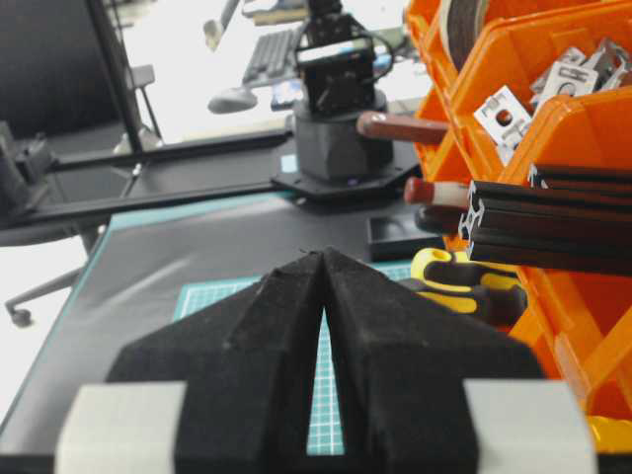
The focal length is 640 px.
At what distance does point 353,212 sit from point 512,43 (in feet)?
1.363

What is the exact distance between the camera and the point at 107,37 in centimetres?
83.4

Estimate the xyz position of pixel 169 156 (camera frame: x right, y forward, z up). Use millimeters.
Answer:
(-201, 904, 126)

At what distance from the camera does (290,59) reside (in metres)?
1.313

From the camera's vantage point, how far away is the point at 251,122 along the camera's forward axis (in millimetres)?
1072

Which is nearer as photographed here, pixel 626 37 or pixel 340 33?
pixel 626 37

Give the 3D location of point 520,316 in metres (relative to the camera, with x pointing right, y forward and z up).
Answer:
(0.100, 0.306, -0.034)

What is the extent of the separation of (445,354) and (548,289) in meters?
0.131

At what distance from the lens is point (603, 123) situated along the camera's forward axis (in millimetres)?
217

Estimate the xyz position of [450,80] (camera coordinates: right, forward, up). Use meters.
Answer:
(0.075, 0.349, 0.090)

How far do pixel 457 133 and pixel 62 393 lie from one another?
391 mm

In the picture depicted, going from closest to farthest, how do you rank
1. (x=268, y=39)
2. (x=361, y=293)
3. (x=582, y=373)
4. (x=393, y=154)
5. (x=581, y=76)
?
(x=361, y=293) < (x=582, y=373) < (x=581, y=76) < (x=393, y=154) < (x=268, y=39)

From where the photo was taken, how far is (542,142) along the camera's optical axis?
22.2cm

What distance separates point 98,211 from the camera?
0.784m

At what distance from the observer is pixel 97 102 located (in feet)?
6.170

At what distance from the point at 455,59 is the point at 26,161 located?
666mm

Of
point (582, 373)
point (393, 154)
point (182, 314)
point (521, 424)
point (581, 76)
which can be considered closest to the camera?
point (521, 424)

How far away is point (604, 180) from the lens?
21.0 cm

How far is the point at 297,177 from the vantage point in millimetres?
761

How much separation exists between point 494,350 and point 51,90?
198.8 cm

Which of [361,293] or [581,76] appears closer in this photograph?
[361,293]

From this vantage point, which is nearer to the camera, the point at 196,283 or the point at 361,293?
the point at 361,293

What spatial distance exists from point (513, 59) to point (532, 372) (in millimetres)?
259
